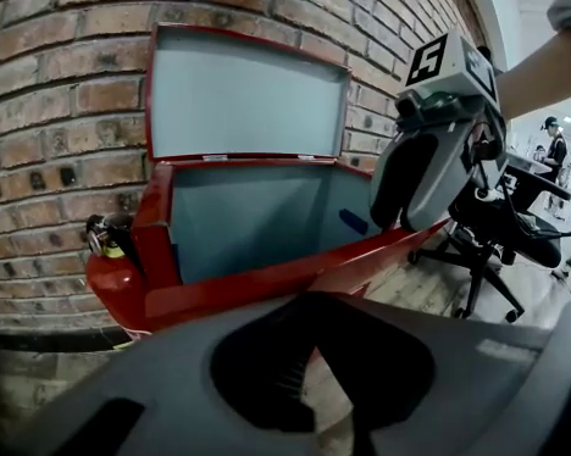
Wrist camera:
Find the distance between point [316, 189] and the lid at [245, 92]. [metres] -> About 0.242 metres.
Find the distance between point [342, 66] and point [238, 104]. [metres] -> About 0.233 metres.
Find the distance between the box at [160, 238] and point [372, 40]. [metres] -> About 0.552 metres.
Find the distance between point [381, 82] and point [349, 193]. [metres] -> About 0.326 metres.
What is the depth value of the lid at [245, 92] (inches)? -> Close to 10.1 inches.
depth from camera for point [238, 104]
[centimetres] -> I'd estimate 25.8 centimetres.
